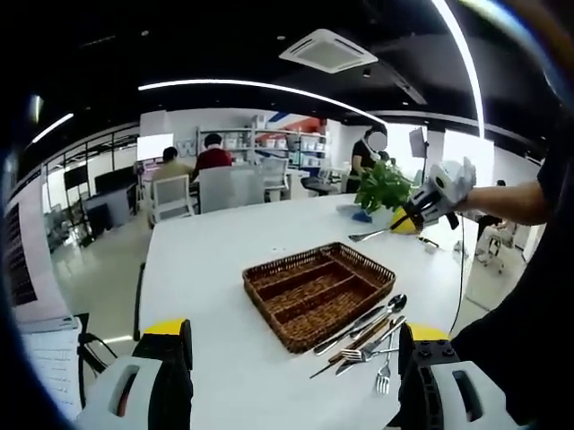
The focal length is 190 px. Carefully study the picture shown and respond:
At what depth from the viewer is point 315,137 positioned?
5.73 metres

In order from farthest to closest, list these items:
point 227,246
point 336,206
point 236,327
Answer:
1. point 336,206
2. point 227,246
3. point 236,327

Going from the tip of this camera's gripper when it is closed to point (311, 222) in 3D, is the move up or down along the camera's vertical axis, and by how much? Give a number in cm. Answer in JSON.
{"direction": "up", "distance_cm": 10.0}

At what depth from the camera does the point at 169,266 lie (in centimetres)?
51.8

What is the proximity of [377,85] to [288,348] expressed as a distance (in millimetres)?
4724

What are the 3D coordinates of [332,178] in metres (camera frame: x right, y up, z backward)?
(0.972, 1.483, -5.019)

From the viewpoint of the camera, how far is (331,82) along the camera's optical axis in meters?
3.27

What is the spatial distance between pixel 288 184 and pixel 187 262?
9.583ft

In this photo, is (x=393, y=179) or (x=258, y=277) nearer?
(x=258, y=277)

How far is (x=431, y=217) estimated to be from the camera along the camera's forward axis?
0.29 metres

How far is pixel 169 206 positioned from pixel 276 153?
4287 millimetres

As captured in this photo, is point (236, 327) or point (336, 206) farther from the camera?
point (336, 206)

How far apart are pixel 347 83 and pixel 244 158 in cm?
356.9

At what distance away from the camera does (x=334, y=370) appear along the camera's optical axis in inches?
10.57

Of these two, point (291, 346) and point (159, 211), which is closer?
point (291, 346)

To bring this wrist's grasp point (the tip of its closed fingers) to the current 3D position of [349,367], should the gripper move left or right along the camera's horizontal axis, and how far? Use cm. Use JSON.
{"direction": "right", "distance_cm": 9.8}

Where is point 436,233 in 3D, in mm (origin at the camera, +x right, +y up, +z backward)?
(827, -6, -903)

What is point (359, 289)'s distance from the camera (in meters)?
0.47

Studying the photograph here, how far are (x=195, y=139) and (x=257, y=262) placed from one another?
553.9 cm

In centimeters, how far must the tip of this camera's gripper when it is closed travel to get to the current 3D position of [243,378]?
24.7

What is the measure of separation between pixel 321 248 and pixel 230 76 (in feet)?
14.15

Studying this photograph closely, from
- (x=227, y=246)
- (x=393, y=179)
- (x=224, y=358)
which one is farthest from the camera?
(x=393, y=179)

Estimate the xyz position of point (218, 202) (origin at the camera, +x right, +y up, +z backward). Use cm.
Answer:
(-54.5, 20.5, -122.1)

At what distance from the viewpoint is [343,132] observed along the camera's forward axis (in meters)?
6.03

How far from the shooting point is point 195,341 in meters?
0.29

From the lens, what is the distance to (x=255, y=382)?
239mm

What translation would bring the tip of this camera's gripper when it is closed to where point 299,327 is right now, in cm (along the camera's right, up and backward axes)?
(0.7, -15.0, -24.0)
